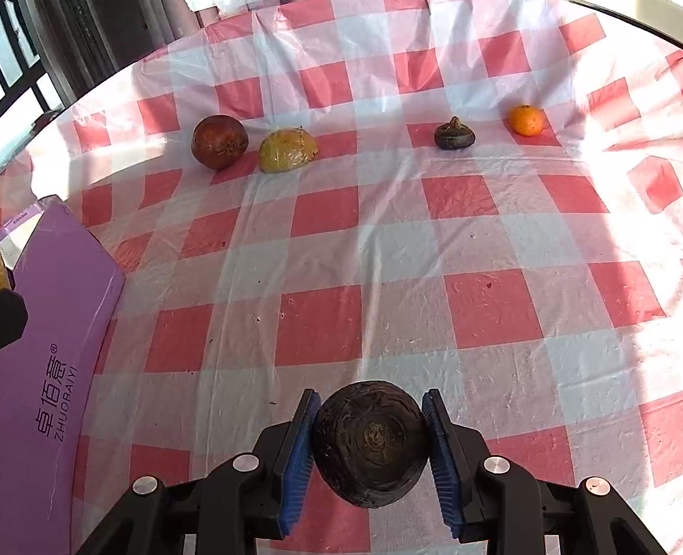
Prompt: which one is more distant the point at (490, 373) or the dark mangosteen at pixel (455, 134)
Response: dark mangosteen at pixel (455, 134)

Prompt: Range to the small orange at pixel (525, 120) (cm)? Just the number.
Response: 30.3

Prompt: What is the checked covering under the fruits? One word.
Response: Tablecloth

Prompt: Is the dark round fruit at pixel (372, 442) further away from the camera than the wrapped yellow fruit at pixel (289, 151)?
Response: No

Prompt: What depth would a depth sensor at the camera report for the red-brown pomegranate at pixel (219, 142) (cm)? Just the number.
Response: 34.6

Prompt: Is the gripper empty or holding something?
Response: The gripper is holding a dark round object.

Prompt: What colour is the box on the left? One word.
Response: Purple

